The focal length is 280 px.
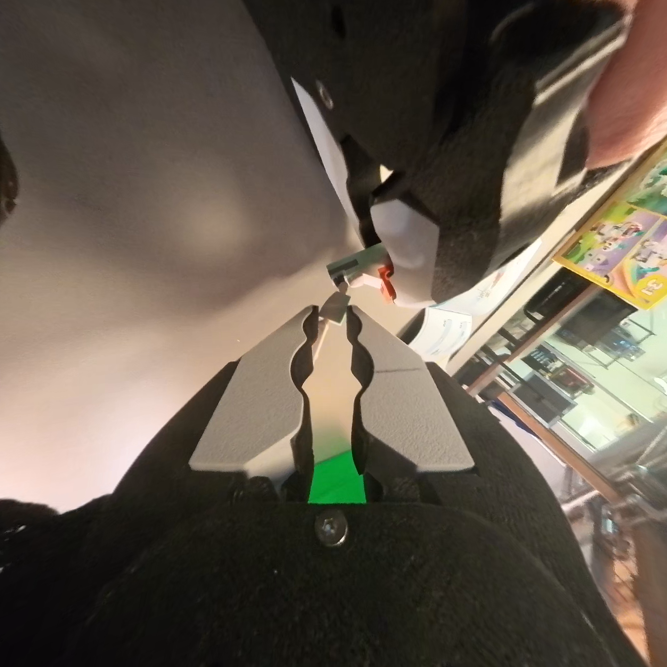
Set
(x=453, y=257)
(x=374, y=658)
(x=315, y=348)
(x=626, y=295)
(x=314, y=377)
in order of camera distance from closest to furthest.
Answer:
(x=374, y=658) → (x=453, y=257) → (x=315, y=348) → (x=314, y=377) → (x=626, y=295)

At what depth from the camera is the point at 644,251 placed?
1.288 feet

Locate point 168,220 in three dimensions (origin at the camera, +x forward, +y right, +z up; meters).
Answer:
(0.105, -0.062, 0.043)

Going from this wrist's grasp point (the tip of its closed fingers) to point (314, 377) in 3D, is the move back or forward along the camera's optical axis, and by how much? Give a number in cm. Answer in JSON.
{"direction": "forward", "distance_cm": 11.8}

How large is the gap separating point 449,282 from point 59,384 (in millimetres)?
166

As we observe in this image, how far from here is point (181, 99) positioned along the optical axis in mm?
85

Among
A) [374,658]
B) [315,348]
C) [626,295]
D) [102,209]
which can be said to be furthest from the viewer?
[626,295]

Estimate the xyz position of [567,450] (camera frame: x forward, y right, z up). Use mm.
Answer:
(4135, 3462, -1727)

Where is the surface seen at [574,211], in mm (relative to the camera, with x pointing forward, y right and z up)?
(370, 318, 161)

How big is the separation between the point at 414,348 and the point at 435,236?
28.7 cm

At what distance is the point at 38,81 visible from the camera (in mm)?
68

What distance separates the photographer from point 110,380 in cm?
13.9

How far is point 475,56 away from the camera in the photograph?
31 millimetres

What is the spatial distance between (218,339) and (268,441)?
108mm

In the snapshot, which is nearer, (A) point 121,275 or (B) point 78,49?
(B) point 78,49

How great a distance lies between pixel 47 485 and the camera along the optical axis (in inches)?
6.45

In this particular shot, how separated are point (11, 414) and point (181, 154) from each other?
0.438ft

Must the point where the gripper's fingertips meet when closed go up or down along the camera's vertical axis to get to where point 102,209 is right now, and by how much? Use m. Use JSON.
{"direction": "up", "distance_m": 0.027}

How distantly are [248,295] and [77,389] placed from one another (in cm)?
9.1

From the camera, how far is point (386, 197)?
71mm

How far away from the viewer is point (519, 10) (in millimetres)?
29

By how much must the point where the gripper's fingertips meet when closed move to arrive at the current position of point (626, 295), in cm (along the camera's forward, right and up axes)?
(25.5, 42.8, 4.1)

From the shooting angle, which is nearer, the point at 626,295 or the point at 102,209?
the point at 102,209

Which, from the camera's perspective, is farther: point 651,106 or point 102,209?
point 102,209

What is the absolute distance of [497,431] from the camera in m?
0.07

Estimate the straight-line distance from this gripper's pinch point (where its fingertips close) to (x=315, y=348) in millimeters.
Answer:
27

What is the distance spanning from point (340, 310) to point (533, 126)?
11.7cm
